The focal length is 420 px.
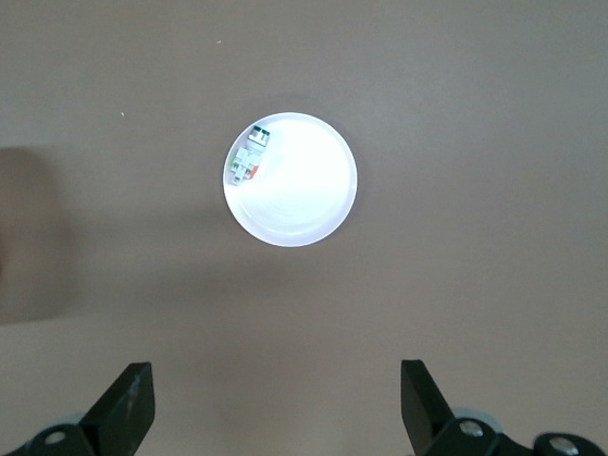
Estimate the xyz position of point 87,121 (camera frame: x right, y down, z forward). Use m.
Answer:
(-0.303, -0.149, 0.582)

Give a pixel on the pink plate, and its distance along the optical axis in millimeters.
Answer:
[308, 187], 591 millimeters

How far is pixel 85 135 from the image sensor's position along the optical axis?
58.5cm

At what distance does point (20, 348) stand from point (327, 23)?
657 mm

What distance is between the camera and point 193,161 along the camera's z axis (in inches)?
23.23

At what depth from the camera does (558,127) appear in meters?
0.58

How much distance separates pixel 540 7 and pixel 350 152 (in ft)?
1.05

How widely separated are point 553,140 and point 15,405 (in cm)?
89.0

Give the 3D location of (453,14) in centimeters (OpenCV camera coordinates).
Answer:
(20.0, -28.7, 55.3)

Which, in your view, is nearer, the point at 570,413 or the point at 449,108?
the point at 449,108

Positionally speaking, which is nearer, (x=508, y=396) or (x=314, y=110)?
(x=314, y=110)

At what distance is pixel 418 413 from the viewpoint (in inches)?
4.97

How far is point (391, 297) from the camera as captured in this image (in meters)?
0.62

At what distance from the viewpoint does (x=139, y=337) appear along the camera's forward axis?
0.63 metres

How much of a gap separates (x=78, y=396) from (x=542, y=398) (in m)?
0.71

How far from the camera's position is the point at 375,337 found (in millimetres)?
629

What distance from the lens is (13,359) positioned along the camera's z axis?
64.2 cm

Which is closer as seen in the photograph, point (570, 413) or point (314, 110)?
point (314, 110)
